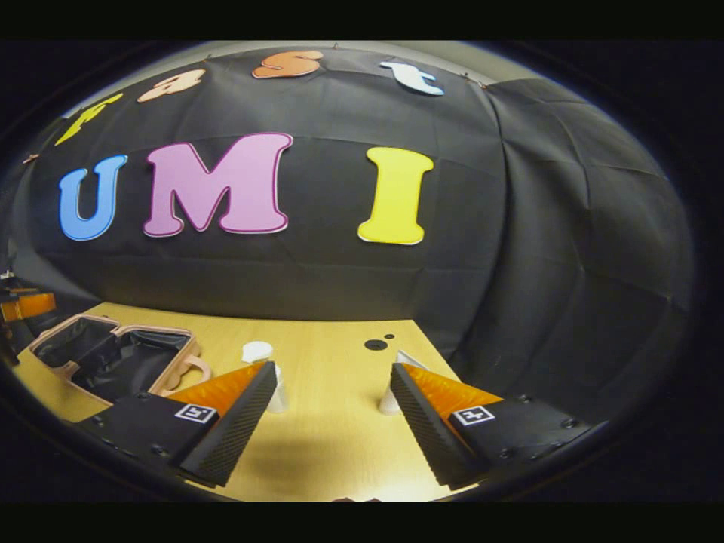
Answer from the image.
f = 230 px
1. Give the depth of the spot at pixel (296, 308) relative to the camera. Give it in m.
0.554 meters
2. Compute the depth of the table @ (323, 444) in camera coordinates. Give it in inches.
8.7 inches
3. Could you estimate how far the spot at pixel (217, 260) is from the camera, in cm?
45.7 centimeters
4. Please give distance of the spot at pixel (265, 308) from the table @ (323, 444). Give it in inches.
16.3 inches
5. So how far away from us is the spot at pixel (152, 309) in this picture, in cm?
49.4 centimeters
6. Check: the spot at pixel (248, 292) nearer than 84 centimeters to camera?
yes
